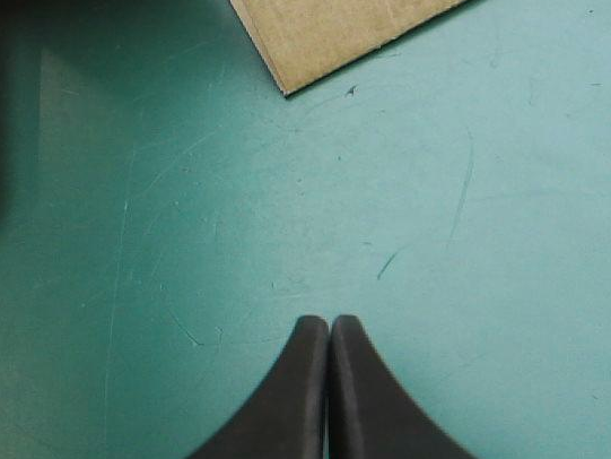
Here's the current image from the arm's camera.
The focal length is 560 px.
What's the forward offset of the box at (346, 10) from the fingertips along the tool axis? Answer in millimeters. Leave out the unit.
150
